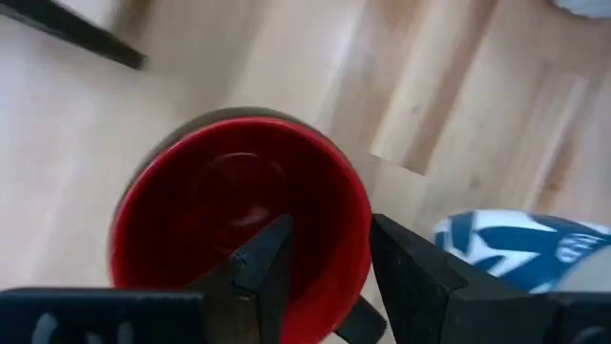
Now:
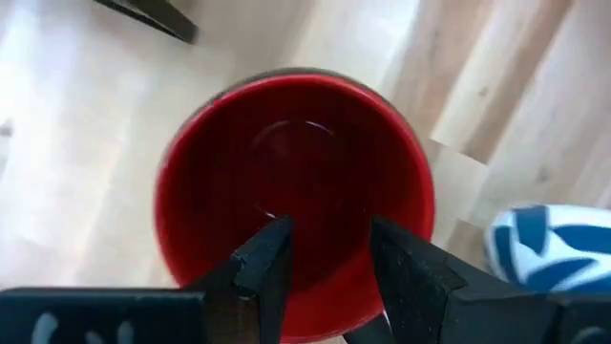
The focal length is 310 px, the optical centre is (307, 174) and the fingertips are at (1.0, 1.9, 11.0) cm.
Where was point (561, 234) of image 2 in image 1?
[484, 236]
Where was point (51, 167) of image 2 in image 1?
out of view
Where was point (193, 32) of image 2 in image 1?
[140, 59]
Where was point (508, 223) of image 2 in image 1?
[445, 228]
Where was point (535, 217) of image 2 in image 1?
[464, 222]
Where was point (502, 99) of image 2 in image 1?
[433, 116]
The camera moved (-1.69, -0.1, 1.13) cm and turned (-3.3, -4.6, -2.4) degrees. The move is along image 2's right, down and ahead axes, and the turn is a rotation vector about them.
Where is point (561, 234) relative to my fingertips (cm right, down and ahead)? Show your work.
Match in image 1: (484, 236)
Lens distortion: small
With the camera's turn undone = (484, 236) rotated by (3.3, 4.6, 2.4) degrees = (514, 228)
Disparity in x = 514 - 561 = -47 px
Pixels from centre = 514 - 307 = 207 px
Depth = (focal length × move right - pixels from centre × move ahead) / disparity = (310 × (-1.69) - 207 × 1.13) / (-47) = (-523.9 - 233.91) / (-47) = -757.81 / (-47) = 16.1 cm
Right of the camera ≈ 13.4 cm
Down from the camera ≈ 3.1 cm
From the fingertips = (right, down, depth) - fingertips = (13.4, 3.1, 16.1) - (1.0, 1.9, 11.0) = (12.4, 1.2, 5.1) cm
Between the fingers? no
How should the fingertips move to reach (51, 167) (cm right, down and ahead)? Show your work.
Match in image 1: out of view, so can't triangulate
Estimated depth ≈ 19.9 cm
Right of the camera ≈ -16.7 cm
Down from the camera ≈ -0.5 cm
From the fingertips = (right, down, depth) - fingertips = (-16.7, -0.5, 19.9) - (1.0, 1.9, 11.0) = (-17.7, -2.4, 8.9) cm
Between the fingers? no
